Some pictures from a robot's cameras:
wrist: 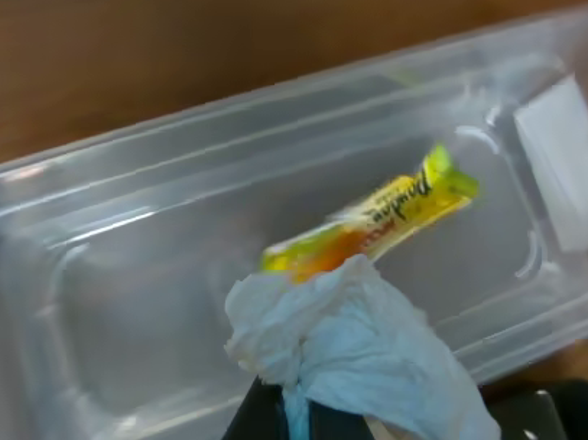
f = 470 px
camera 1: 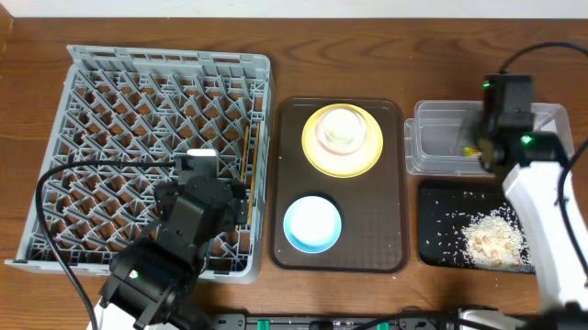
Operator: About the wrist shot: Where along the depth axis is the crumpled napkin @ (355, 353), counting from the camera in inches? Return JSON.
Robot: {"value_in": 3.4}
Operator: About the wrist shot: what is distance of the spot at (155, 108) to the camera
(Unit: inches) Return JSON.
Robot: {"value_in": 11.3}
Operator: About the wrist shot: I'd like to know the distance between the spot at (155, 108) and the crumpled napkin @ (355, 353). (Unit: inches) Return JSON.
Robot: {"value_in": 9.5}
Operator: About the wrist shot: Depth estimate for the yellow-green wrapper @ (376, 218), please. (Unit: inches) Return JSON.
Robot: {"value_in": 9.9}
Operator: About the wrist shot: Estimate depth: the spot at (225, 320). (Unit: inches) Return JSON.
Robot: {"value_in": 10.4}
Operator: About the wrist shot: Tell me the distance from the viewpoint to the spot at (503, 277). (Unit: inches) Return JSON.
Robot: {"value_in": 11.3}
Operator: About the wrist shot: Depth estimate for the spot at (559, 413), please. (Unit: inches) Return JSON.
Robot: {"value_in": 10.7}
